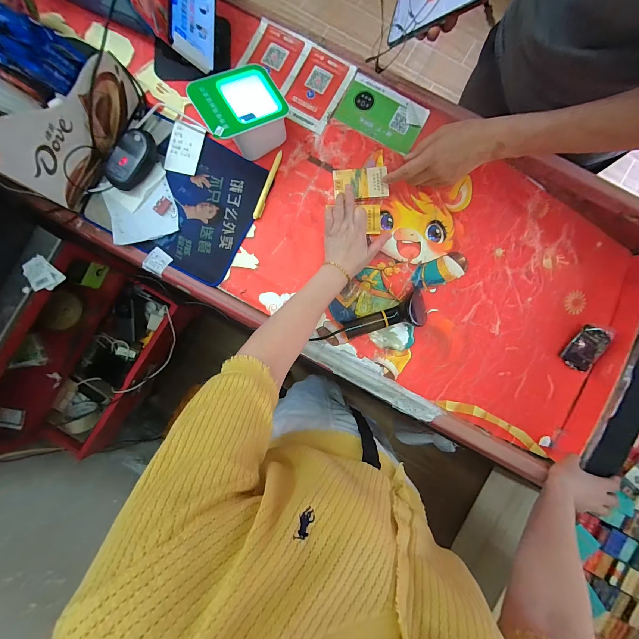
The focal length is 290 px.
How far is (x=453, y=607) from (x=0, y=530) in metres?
0.877

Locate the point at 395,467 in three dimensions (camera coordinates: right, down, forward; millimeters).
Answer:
(119, 233, 452)

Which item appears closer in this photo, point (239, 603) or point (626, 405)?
point (239, 603)

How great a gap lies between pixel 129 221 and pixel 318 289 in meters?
0.391

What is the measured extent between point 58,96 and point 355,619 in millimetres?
733

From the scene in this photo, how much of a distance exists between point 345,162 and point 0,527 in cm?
103.0

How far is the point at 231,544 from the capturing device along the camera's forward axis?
19.7 centimetres

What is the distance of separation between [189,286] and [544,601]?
0.677m

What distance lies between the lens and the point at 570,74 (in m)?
0.421

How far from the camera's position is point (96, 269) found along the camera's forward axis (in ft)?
2.360

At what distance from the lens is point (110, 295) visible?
30.46 inches

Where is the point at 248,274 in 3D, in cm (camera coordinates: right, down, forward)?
(-13.6, -8.7, 55.1)

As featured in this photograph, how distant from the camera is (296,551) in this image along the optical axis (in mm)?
205

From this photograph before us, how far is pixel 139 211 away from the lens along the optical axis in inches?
21.30

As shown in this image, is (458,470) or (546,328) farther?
(458,470)

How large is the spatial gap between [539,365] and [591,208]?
33.0 cm

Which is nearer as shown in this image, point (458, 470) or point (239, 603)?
point (239, 603)

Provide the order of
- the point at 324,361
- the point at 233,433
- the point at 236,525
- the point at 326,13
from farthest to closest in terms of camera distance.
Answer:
the point at 326,13
the point at 324,361
the point at 233,433
the point at 236,525

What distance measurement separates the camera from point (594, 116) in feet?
1.209

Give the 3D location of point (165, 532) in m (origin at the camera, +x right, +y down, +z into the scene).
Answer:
(-0.099, 0.137, 0.185)

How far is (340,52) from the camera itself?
1.794 ft

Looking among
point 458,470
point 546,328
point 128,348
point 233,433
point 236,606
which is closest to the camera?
point 236,606

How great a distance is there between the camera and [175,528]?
0.189m
